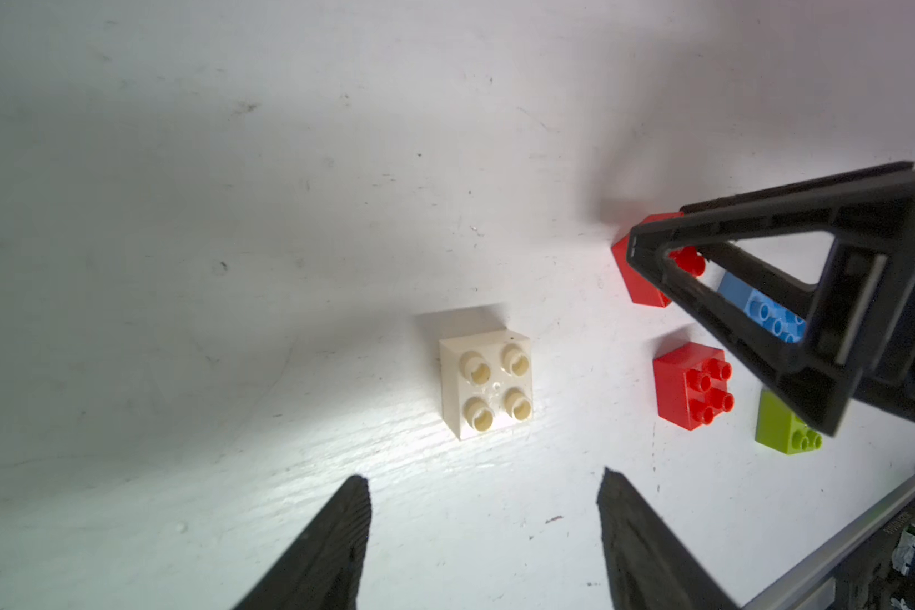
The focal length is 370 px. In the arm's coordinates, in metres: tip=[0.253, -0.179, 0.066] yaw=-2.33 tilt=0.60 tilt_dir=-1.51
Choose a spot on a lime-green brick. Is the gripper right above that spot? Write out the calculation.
Lime-green brick: pixel (784, 433)
Going straight down, the gripper lands at: (428, 414)
Offset right in the image ≈ 0.222 m
Offset up in the image ≈ -0.044 m
Image right, in the arm's axes = (cos(yaw), sin(yaw)) = (cos(-2.33), sin(-2.33)) = (-0.688, -0.725)
Image up, in the arm's axes = (-sin(yaw), cos(yaw)) = (0.725, -0.688)
Move = offset right · image right + offset up · image up = 0.222 · (-0.688, -0.725) + (-0.044) · (0.725, -0.688) = (-0.185, -0.131) m
New position = tip + move = (0.253, -0.179) + (-0.185, -0.131) = (0.068, -0.310) m
Length of the move = √((-0.185)² + (-0.131)²) = 0.227 m
Lined up (within 0.02 m)? 0.227 ≥ 0.02, so no
